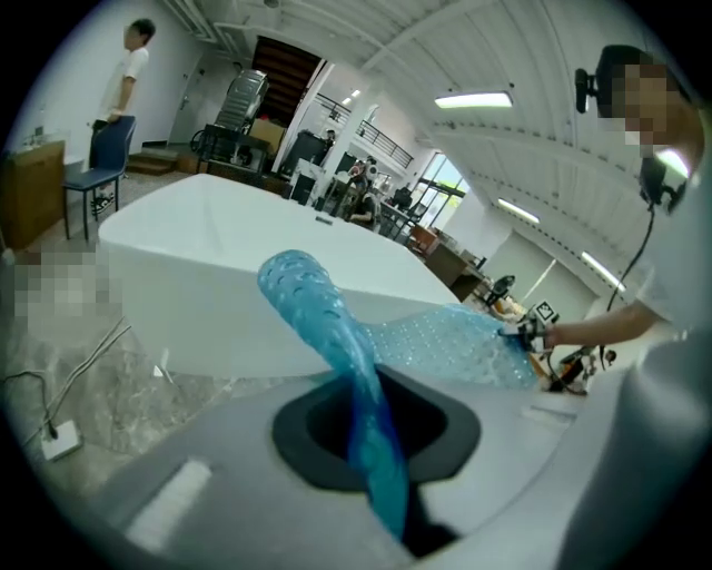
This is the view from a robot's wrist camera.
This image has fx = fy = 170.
Can you tell how far the point at (240, 188) is from the camera? Answer: 0.8 meters
Please tell me the depth of the point at (376, 226) as seen from the camera. Answer: 3.3 meters
Depth estimate for the point at (221, 373), please. Answer: 0.6 meters
The point at (512, 266) is how far from the camera? Answer: 5.6 meters
Check: the point at (236, 302) nearer than 0.2 meters to camera? Answer: no
